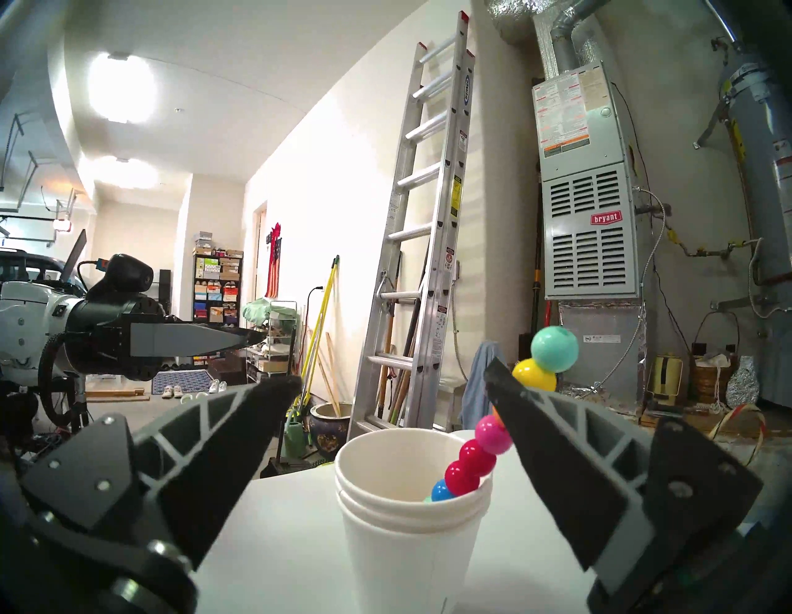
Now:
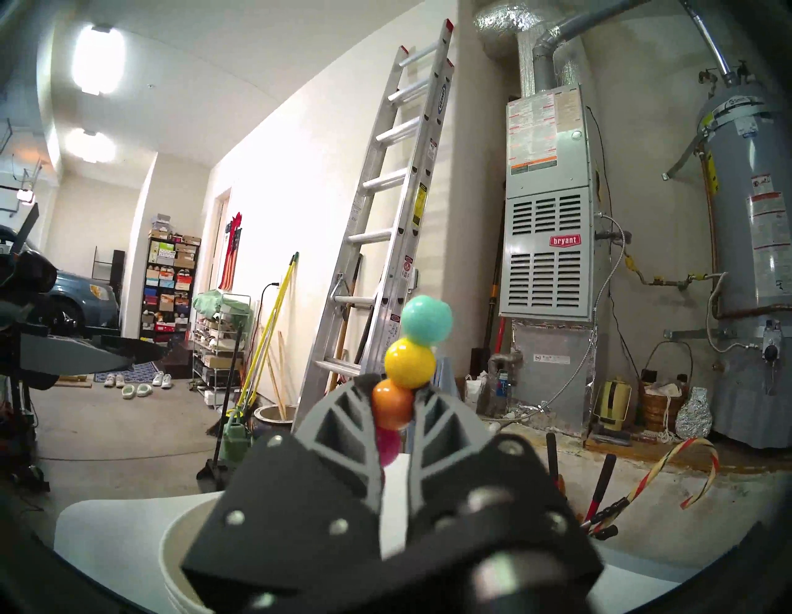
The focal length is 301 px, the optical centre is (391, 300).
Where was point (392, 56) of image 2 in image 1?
[412, 54]
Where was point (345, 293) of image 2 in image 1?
[389, 290]
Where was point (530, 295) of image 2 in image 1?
[576, 276]
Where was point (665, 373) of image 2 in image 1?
[714, 344]
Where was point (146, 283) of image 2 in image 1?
[195, 297]
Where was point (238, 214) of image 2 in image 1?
[277, 225]
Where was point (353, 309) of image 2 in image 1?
[397, 304]
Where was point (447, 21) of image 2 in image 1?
[462, 13]
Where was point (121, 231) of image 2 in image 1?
[164, 251]
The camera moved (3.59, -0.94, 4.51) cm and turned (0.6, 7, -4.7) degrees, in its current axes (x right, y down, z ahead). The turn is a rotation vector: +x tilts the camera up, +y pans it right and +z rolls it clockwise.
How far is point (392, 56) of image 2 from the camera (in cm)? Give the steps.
Same point in image 1: (412, 54)
Lens distortion: too large to triangulate
Depth by eye: about 190.9 cm
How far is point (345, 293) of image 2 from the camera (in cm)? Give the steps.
Same point in image 1: (389, 290)
Lens distortion: small
With the camera's turn undone = (389, 290) rotated by (-0.6, -7, 4.7) degrees = (353, 291)
Parallax in x = 353 - 345 = 8 px, too small to triangulate
Depth by eye: about 146.6 cm
